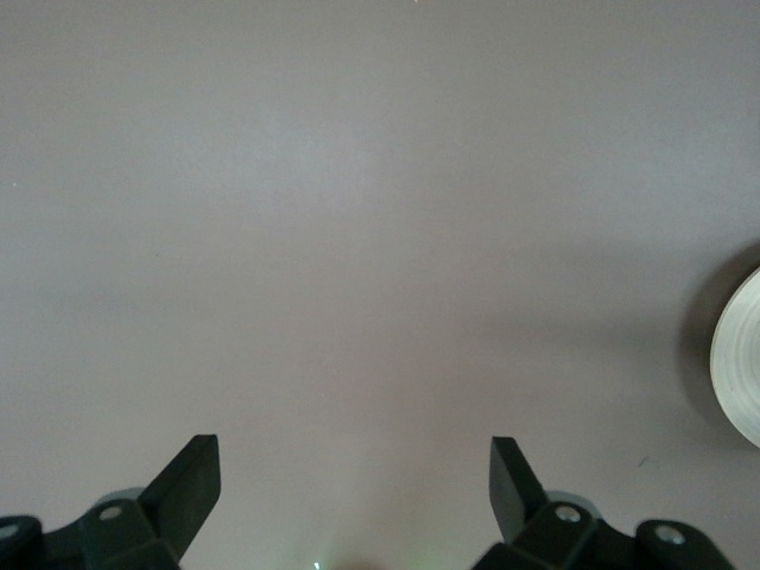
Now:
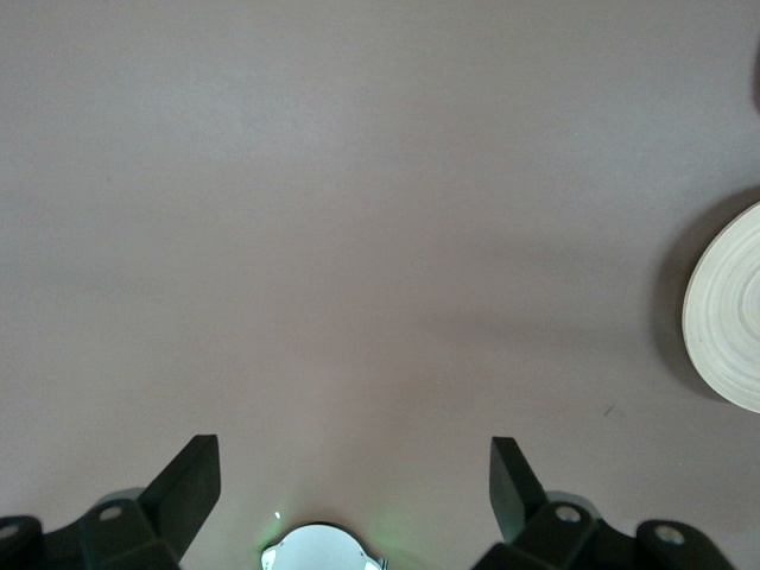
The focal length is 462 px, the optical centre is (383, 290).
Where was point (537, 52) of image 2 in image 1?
[545, 119]
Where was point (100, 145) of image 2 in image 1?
[149, 224]
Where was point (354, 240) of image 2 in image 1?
[380, 301]
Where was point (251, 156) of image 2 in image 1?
[282, 227]
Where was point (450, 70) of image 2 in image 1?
[463, 141]
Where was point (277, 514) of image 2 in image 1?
[316, 565]
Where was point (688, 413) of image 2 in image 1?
[728, 464]
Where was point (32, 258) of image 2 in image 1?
[91, 326]
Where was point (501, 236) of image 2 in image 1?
[521, 292]
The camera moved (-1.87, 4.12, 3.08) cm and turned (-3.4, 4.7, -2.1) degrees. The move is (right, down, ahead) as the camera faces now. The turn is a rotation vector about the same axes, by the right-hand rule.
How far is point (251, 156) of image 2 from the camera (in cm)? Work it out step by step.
In image 1: (282, 227)
Lens distortion: small
With the camera's turn undone = (282, 227) rotated by (3.4, -4.7, 2.1) degrees = (243, 193)
Parallax in y = 193 - 156 = 37 px
Pixels from centre = 193 - 290 = -97 px
Depth = (focal length × move down - pixels from centre × move ahead) / parallax = (462 × 4.12 - (-97) × 3.08) / 37 = (1903.44 - (-298.76)) / 37 = 2202.2 / 37 = 59.5 cm
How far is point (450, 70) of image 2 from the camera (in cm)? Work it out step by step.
In image 1: (463, 141)
Lens distortion: small
With the camera's turn undone = (463, 141) rotated by (3.4, -4.7, 2.1) degrees = (432, 114)
Parallax in y = 114 - 70 = 44 px
Pixels from centre = 114 - 290 = -176 px
Depth = (focal length × move down - pixels from centre × move ahead) / parallax = (462 × 4.12 - (-176) × 3.08) / 44 = (1903.44 - (-542.08)) / 44 = 2445.52 / 44 = 55.6 cm
